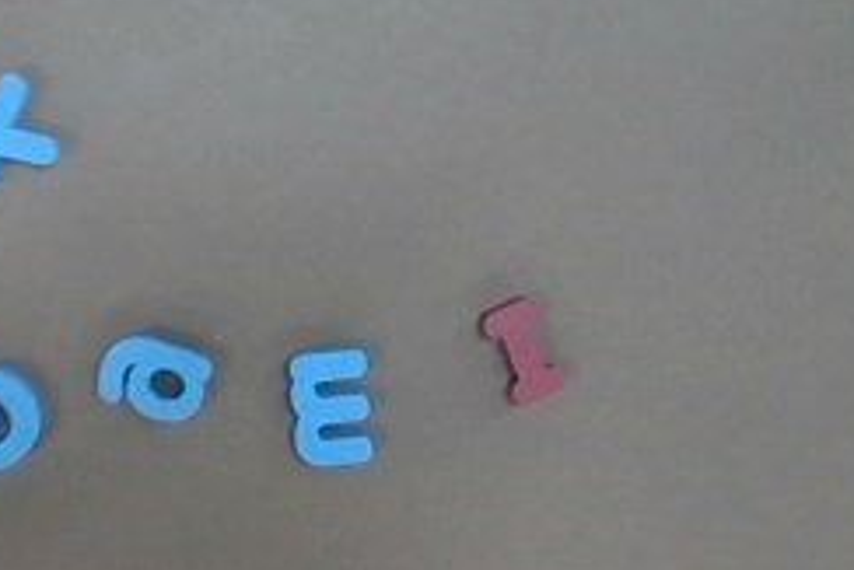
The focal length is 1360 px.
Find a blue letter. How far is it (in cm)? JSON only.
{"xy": [323, 435], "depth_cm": 42.8}
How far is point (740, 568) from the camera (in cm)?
44.6
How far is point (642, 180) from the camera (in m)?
0.413
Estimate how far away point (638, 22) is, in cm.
40.2
